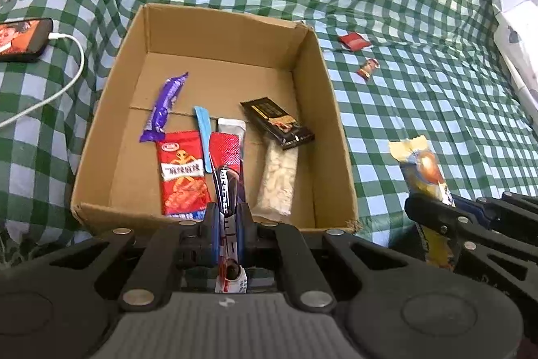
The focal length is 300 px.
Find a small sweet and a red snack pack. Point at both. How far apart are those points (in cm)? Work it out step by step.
Small sweet: pixel (155, 127), depth ≈ 40.3 cm
Red snack pack: pixel (184, 190), depth ≈ 36.5 cm
Offset in the image plane ≈ 9.0 cm
Depth offset = 40.3 − 36.5 = 3.8 cm
Straight-line distance = √(offset in the image plane² + depth offset²) = √(9.0² + 3.8²) = 9.8 cm
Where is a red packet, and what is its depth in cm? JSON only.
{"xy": [351, 40], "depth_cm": 66.2}
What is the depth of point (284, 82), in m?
0.52
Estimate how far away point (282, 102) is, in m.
0.49
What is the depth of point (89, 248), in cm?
7.9
